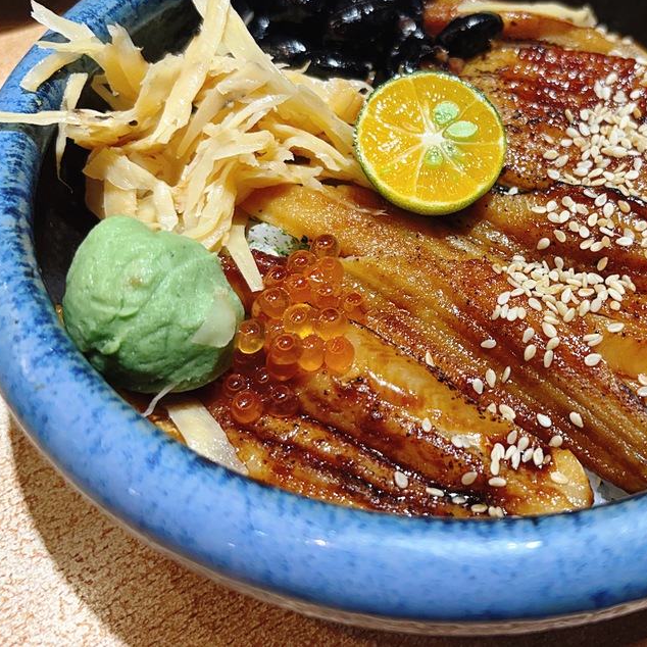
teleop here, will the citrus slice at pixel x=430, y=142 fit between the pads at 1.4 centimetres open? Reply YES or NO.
NO.
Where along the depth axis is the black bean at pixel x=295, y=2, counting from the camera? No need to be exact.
~25 centimetres.
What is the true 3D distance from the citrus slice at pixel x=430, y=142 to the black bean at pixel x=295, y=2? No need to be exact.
~5 centimetres.
